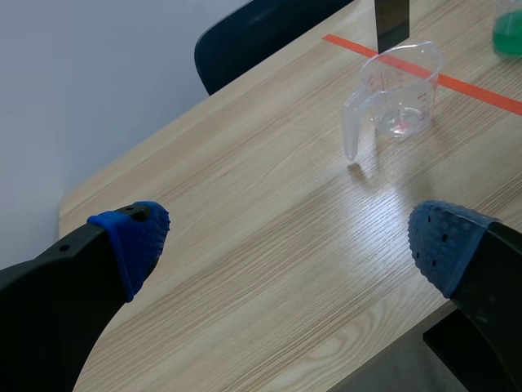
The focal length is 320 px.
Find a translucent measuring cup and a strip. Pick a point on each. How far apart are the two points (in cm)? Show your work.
Translucent measuring cup: at (400, 77), depth ≈ 41.9 cm
Strip: at (450, 82), depth ≈ 44.9 cm
Offset in the image plane ≈ 8.5 cm
Depth offset = 44.9 − 41.9 = 3.0 cm
Straight-line distance = √(offset in the image plane² + depth offset²) = √(8.5² + 3.0²) = 9.0 cm
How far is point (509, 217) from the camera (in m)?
0.308
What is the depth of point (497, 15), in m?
0.425
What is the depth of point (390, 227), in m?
0.350
